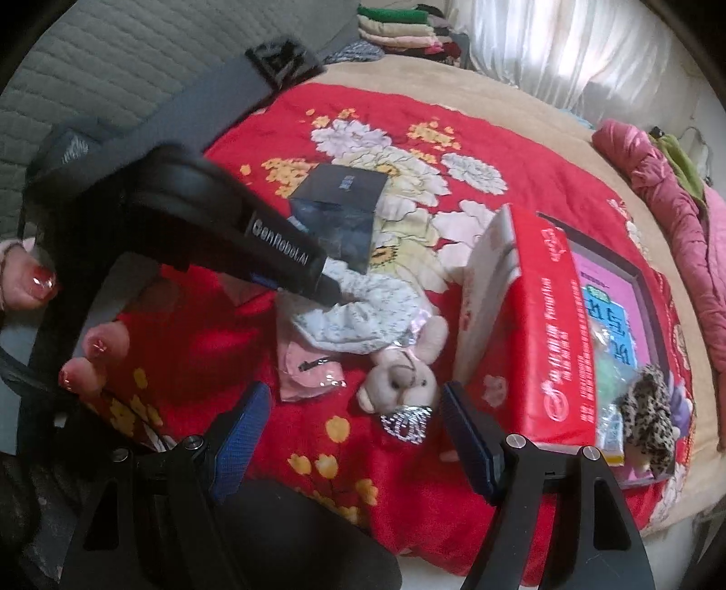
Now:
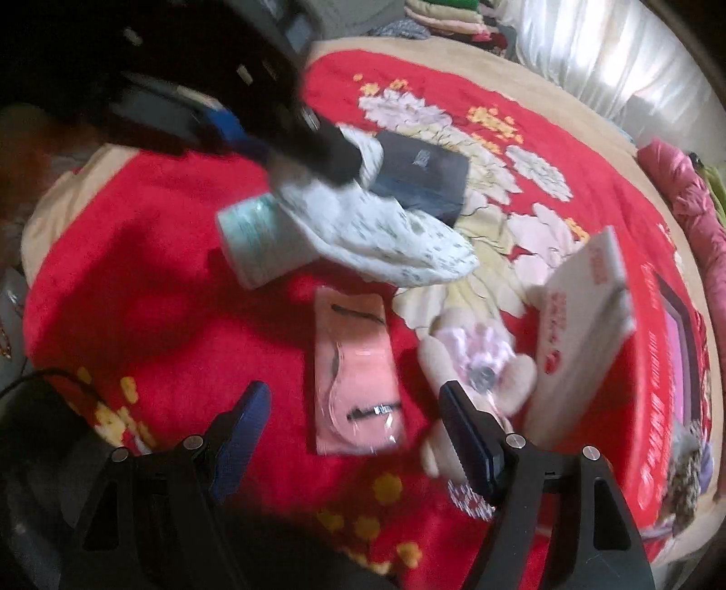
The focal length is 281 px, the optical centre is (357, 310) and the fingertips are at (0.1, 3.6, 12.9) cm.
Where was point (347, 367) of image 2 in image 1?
[299, 333]
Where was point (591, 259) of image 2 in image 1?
[490, 233]
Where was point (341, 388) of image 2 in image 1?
[294, 348]
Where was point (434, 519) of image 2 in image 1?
[380, 454]
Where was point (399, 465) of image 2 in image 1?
[344, 408]
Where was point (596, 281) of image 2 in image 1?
[492, 249]
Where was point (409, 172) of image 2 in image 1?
[336, 195]
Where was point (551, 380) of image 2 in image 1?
[466, 334]
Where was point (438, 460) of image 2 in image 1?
[371, 399]
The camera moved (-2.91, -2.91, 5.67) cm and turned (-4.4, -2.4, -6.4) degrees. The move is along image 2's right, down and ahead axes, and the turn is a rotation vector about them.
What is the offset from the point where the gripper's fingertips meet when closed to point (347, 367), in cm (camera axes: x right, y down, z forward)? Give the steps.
In image 1: (299, 333)
Lens distortion: small
Corrected for the turn = (299, 333) rotated by (4.4, 2.4, 6.4) degrees = (310, 305)
Shift in y = 305 - 367 = -62 px
Pixels from centre = 305 - 310 = -5 px
Depth = (focal length × move down - pixels from centre × move ahead) / shift = (281 × (-2.91) - (-5) × 5.67) / (-62) = (-817.71 - (-28.35)) / (-62) = -789.36 / (-62) = 12.7 cm
Right of the camera = (x - centre x) × depth / focal length = (347 - 357) × 12.7 / 281 = -0.5 cm
Down from the camera = (y - centre y) × depth / focal length = (367 - 310) × 12.7 / 281 = 2.6 cm
Offset = (right, down, depth) - fingertips = (-0.5, 2.6, 12.7) - (0.1, 3.6, 12.9) = (-0.6, -1.0, -0.2) cm
Between the fingers? maybe
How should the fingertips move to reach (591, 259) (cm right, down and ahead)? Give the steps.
In image 1: (490, 233)
Lens distortion: too large to triangulate
Depth ≈ 12.9 cm
Right of the camera ≈ 14.8 cm
Down from the camera ≈ -3.2 cm
Offset = (right, down, depth) - fingertips = (14.8, -3.2, 12.9) - (0.1, 3.6, 12.9) = (14.7, -6.8, 0.0) cm
Between the fingers? no
